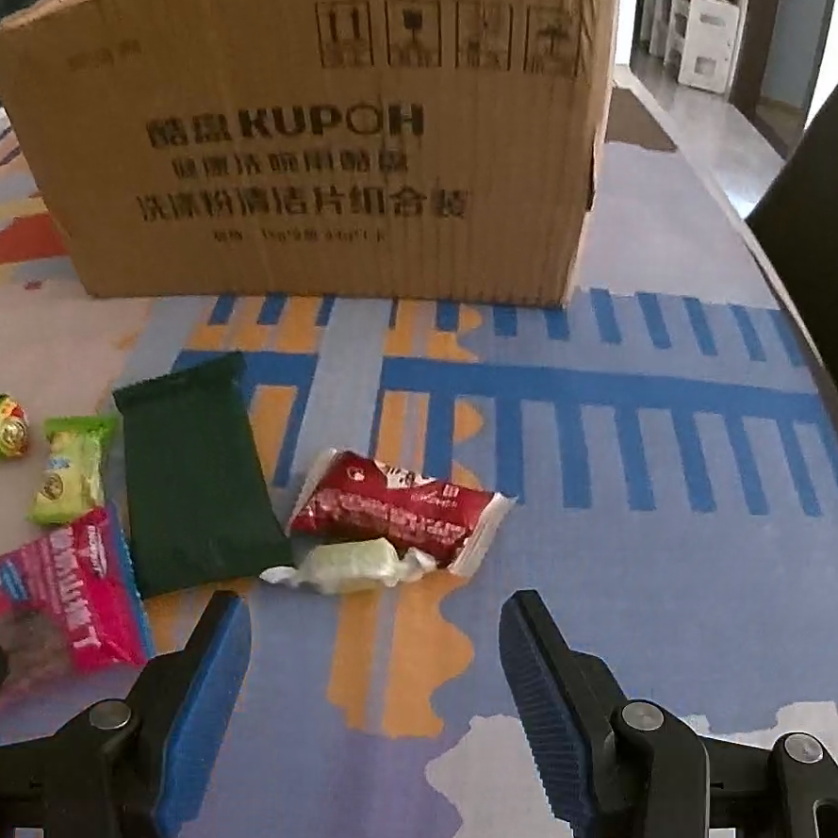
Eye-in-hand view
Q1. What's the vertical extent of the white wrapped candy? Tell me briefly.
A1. Its top is 1.7 cm up.

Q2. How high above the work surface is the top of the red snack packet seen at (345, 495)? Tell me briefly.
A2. It reaches 1.9 cm.

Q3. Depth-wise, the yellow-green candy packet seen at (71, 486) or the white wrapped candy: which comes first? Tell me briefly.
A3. The white wrapped candy is the nearer one.

